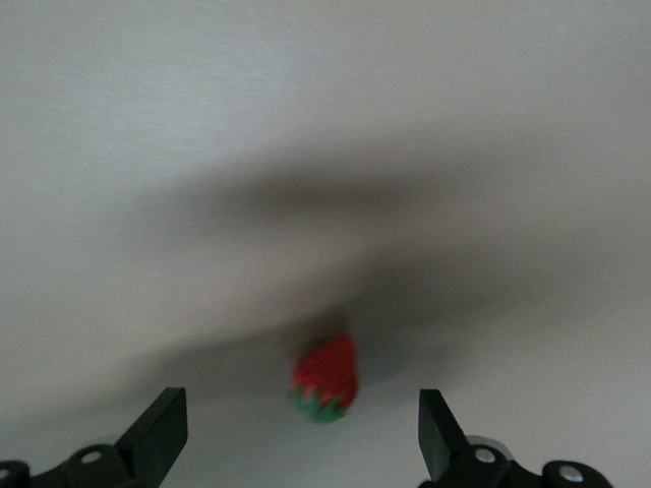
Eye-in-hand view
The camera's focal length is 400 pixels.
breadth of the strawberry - 29 mm.
